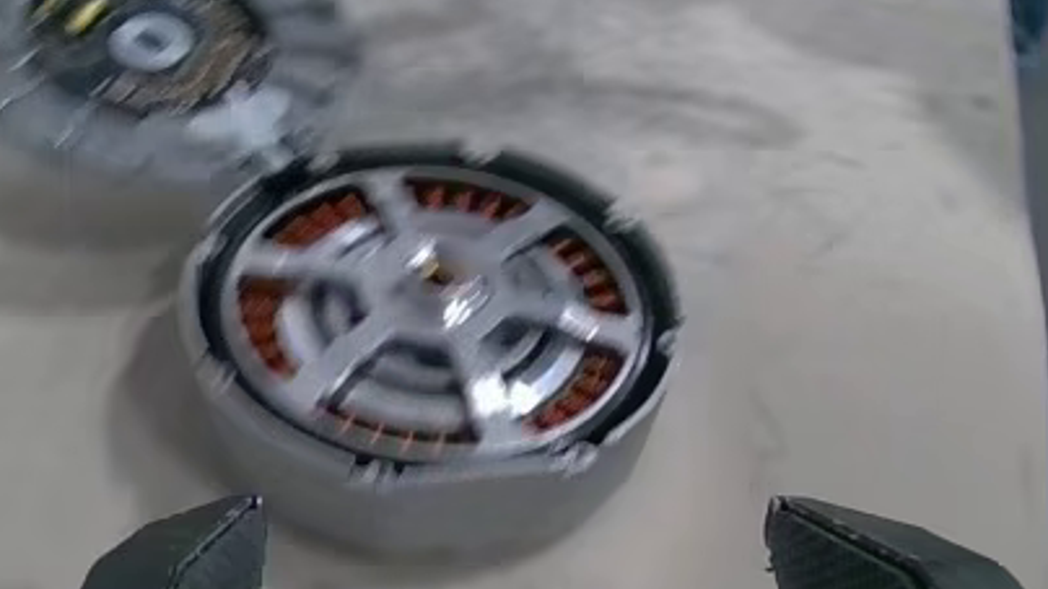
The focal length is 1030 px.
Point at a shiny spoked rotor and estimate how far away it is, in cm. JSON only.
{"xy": [431, 330], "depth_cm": 18.3}
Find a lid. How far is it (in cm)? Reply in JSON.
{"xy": [149, 37], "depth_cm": 21.0}
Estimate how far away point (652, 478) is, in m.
0.198
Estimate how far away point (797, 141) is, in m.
0.271
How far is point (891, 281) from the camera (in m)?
0.241
